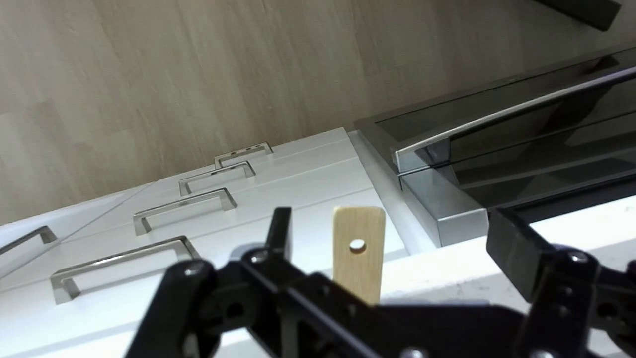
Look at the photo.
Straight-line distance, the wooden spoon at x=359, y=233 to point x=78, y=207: 104.5 centimeters.
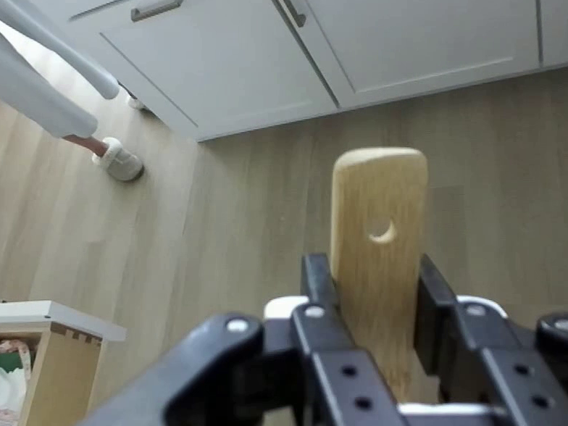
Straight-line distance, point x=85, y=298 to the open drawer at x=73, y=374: 118.5 centimeters.
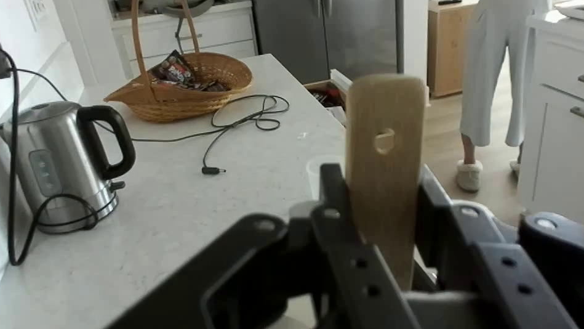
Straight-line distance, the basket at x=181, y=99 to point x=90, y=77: 170.9 centimeters.
